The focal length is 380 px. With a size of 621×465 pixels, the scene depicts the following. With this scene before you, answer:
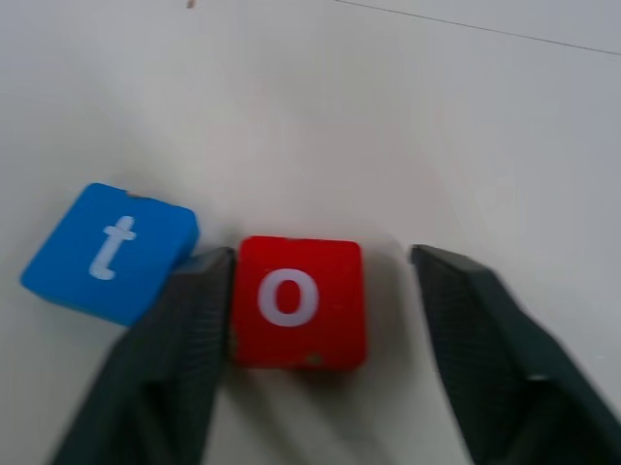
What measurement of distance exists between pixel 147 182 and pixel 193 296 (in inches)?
2.45

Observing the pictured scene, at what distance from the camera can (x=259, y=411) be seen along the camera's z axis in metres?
0.094

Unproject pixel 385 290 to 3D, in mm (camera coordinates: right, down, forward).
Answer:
(23, 17, 112)

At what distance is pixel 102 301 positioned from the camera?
9.1cm

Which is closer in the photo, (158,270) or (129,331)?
(129,331)

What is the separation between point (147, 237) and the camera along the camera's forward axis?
0.099m

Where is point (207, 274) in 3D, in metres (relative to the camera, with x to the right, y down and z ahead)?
(-0.021, 0.009, 0.082)

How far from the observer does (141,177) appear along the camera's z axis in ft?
0.401

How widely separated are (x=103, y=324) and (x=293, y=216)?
2.45 inches

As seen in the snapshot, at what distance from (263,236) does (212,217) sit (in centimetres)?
2.4

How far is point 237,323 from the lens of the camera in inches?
3.66

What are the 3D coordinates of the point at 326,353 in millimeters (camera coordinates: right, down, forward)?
(5, 28, 90)

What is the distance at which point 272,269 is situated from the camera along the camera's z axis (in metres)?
0.099

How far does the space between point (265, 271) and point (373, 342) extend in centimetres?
3.6

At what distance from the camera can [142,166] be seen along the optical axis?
124mm

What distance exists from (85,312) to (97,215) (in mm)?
26

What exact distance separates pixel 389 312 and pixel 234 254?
47 millimetres

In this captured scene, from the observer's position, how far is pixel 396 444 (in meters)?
0.090

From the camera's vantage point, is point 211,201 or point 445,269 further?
point 211,201

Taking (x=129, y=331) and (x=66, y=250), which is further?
(x=66, y=250)

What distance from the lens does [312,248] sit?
0.336 ft
